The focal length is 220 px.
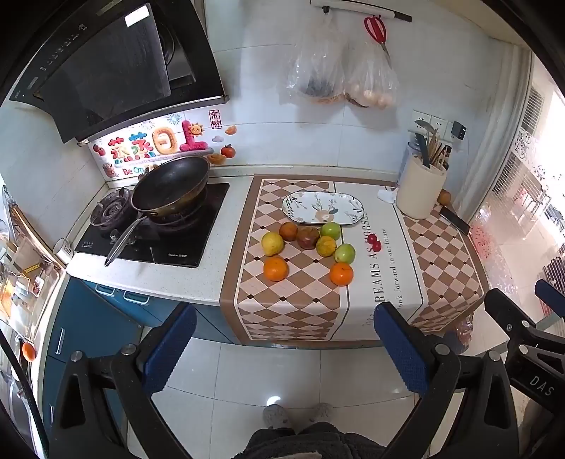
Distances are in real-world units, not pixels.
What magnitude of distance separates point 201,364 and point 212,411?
1.003 feet

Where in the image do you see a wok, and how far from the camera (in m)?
(171, 189), 0.739 m

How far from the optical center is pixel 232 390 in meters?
0.97

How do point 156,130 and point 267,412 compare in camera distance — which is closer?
point 156,130

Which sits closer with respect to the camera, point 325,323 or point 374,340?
point 325,323

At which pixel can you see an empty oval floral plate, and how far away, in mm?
(324, 208), 729 mm

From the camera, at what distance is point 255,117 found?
27.20 inches

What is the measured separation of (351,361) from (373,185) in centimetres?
95.6

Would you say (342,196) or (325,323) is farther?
(342,196)

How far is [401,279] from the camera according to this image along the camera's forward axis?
0.55 metres

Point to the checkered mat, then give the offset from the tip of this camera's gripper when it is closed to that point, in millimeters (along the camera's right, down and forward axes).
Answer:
(299,282), offset (42, 78, 430)

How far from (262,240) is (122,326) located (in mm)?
1082

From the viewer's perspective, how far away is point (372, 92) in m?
0.49

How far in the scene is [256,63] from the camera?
1.732 ft

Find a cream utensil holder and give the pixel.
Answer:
(420, 192)

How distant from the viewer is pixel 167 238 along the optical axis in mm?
667

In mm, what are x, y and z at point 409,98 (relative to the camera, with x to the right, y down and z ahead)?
(449, -507, 557)

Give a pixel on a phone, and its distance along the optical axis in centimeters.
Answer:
(455,220), 68.3 centimeters

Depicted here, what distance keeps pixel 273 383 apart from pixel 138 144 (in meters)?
1.39

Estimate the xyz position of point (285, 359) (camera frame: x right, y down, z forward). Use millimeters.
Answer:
(9, 679, 1089)

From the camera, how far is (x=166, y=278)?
0.57m

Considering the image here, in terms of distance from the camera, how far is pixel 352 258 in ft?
1.87
